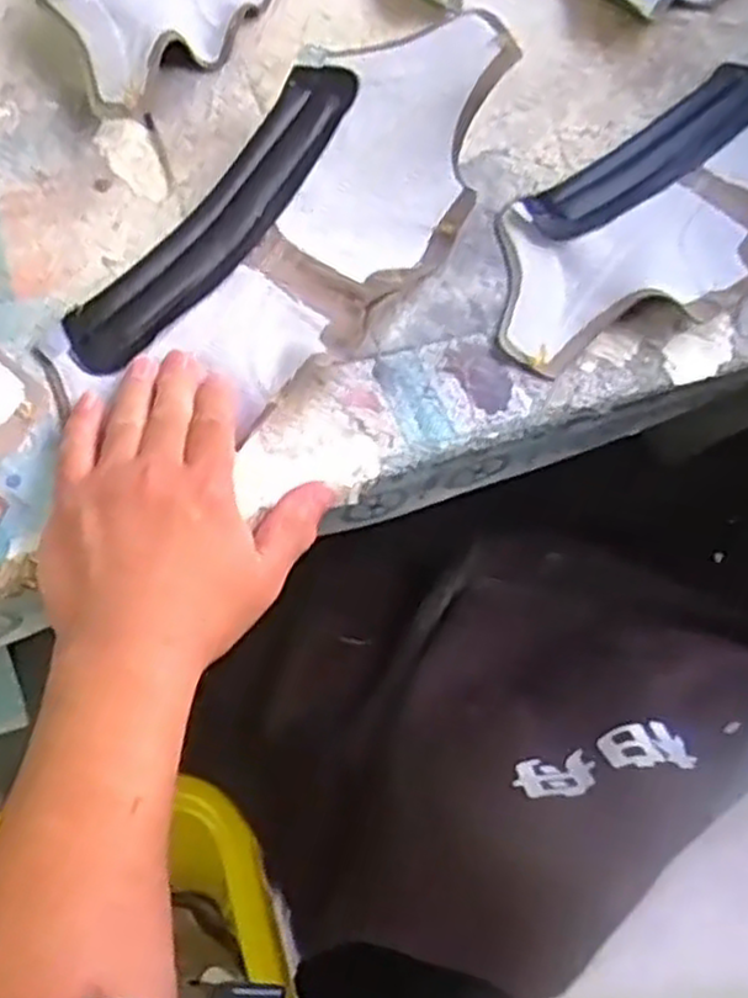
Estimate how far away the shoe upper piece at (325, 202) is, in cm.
52.9
